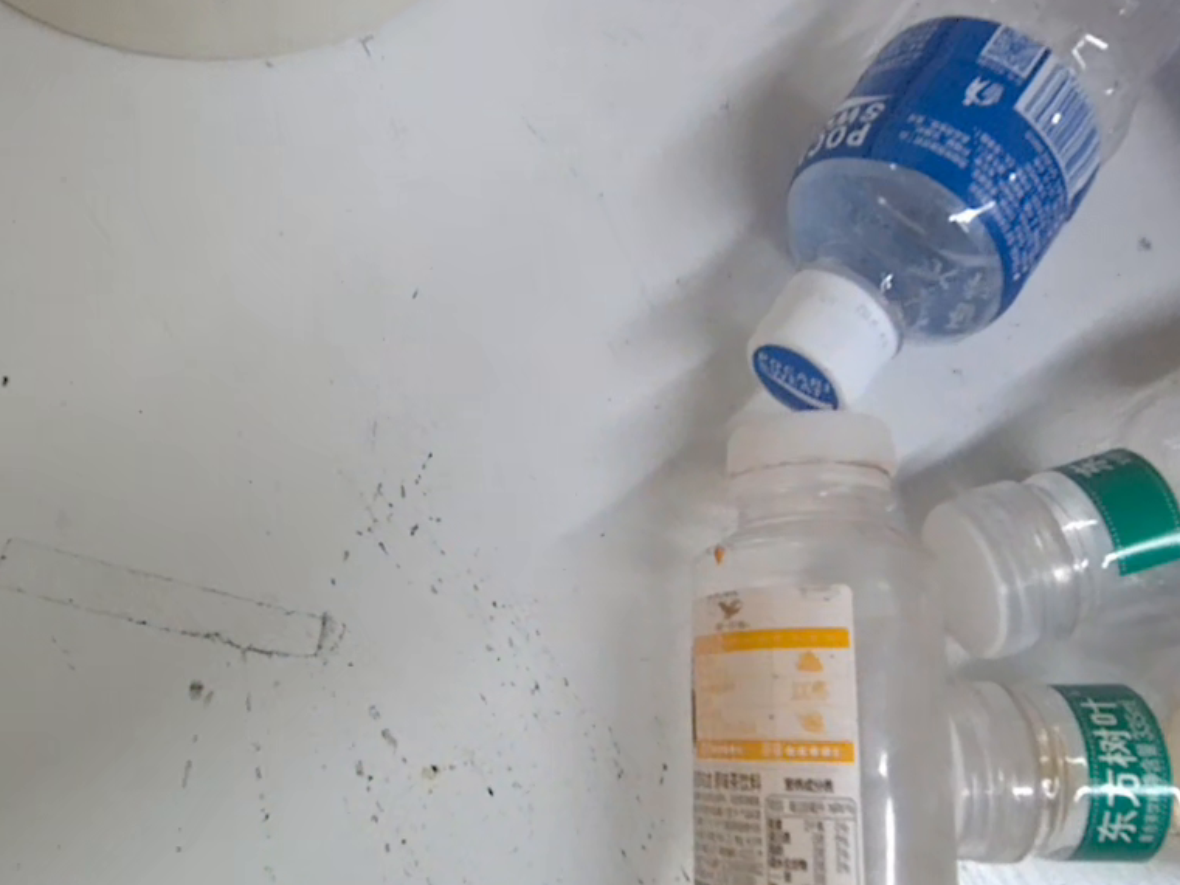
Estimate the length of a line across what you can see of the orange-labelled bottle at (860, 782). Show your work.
Physical size ≈ 5.6 cm
Endpoints: (691, 788), (955, 779)
Size in pixels = √((955 - 691)² + (788 - 779)²) = 264 px
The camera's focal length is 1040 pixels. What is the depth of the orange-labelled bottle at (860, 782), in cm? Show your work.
Depth = focal length · physical size / size in pixels = 1040 · 5.6 / 264 = 22.1 cm
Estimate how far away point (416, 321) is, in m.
0.286
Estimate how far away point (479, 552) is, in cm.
27.7
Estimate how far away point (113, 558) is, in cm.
26.9
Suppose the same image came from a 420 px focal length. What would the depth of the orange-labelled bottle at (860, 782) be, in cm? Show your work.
Depth = focal length · physical size / size in pixels = 420 · 5.6 / 264 = 8.9 cm
